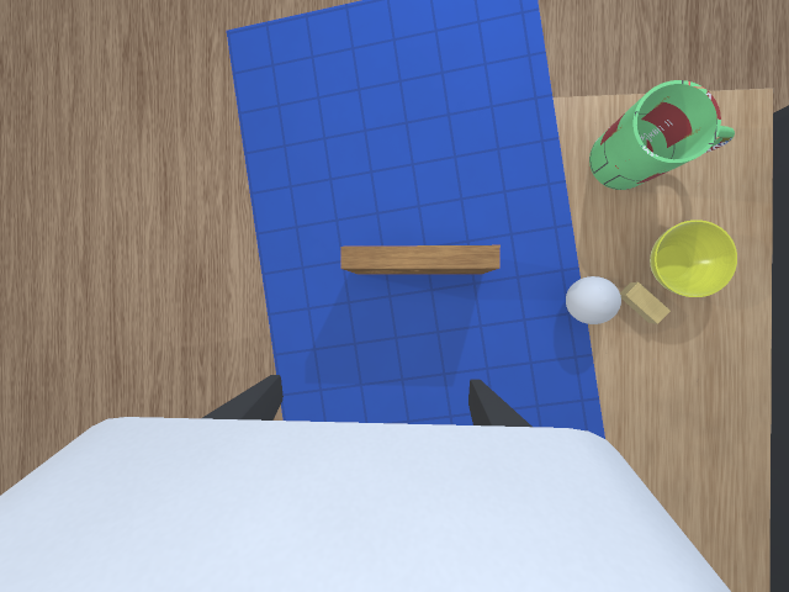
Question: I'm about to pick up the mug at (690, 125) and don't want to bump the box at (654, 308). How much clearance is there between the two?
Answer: 117 mm

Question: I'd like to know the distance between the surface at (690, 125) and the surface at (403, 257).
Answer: 340 mm

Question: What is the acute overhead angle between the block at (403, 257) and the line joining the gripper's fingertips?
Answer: 1 deg

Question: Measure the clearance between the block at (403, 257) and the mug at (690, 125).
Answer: 169 mm

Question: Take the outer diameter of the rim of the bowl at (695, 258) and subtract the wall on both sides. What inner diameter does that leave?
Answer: 84 mm

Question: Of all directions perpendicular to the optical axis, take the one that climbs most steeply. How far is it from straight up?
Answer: 85 deg

